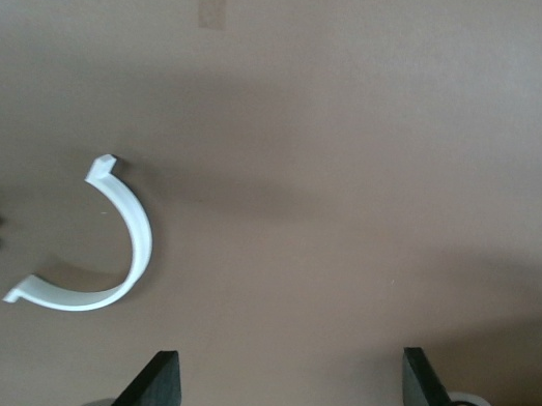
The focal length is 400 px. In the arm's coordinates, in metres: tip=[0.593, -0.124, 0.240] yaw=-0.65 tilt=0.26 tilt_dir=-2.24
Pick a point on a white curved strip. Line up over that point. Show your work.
White curved strip: pixel (32, 289)
Going straight down, the gripper lands at: (308, 185)
Gap right in the image ≈ -0.293 m
Gap up in the image ≈ -0.104 m
Image right, in the arm's axes = (cos(yaw), sin(yaw)) = (cos(-0.65), sin(-0.65)) = (0.796, -0.605)
Image up, in the arm's axes = (-sin(yaw), cos(yaw)) = (0.605, 0.796)
Move = gap right × image right + gap up × image up = -0.293 × (0.796, -0.605) + (-0.104) × (0.605, 0.796) = (-0.296, 0.094) m
New position = tip + move = (0.593, -0.124) + (-0.296, 0.094) = (0.297, -0.030) m
Length of the move = √((-0.296)² + 0.094²) = 0.311 m
Lined up to begin with (within 0.02 m)? 0.311 ≥ 0.02, so no
